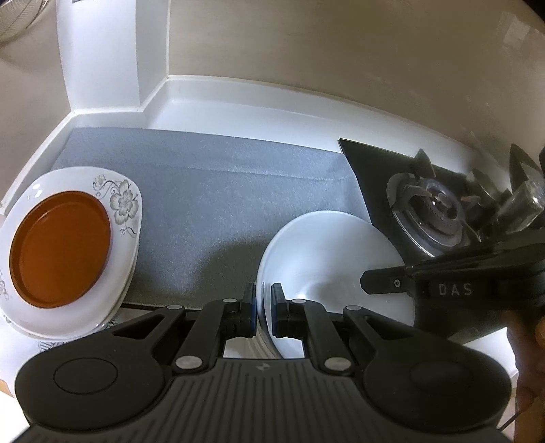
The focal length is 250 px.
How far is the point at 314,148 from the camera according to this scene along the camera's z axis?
422 millimetres

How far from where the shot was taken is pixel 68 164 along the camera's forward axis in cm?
29.2

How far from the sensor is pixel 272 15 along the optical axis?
33.8cm

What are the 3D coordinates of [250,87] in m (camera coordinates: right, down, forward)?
(-0.031, -0.284, 0.456)

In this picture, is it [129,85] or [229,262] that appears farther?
[129,85]

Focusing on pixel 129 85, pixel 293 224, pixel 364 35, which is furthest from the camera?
pixel 364 35

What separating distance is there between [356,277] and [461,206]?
1.174 feet

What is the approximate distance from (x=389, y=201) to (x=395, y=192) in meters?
0.034

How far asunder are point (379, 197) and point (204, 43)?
43.0cm

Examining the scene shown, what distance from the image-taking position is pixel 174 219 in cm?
29.2

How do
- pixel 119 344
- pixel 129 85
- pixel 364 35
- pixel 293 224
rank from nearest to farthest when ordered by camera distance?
pixel 119 344 < pixel 293 224 < pixel 129 85 < pixel 364 35

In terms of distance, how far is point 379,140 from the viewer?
514 mm

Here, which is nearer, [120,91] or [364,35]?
[120,91]

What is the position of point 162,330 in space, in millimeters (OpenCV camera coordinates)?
(-34, 34, 73)

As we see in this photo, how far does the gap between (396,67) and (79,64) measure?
1.968 ft

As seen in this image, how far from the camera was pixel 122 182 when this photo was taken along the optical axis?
0.858 ft

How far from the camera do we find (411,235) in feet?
1.138

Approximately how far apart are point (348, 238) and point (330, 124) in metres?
0.405

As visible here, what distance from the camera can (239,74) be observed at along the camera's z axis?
0.442 metres

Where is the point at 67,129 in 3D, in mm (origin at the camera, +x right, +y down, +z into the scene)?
(-339, -169, 309)

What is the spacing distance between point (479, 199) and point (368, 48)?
375 millimetres

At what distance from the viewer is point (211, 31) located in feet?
1.184

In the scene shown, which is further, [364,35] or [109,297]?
[364,35]
